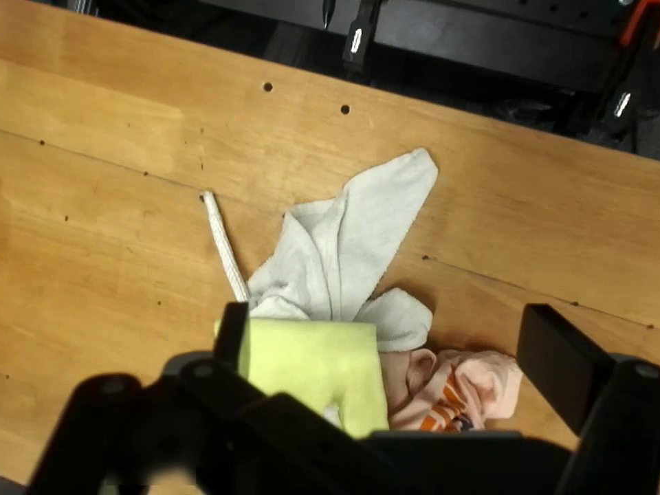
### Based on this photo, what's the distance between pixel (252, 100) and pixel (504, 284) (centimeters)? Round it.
About 31 cm

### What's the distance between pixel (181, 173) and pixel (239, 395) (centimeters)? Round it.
About 47 cm

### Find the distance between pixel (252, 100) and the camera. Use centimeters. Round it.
About 51 cm

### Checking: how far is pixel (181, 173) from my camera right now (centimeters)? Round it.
About 53 cm

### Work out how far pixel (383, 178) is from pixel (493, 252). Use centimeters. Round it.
About 13 cm

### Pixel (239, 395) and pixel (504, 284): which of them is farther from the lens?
Pixel (504, 284)

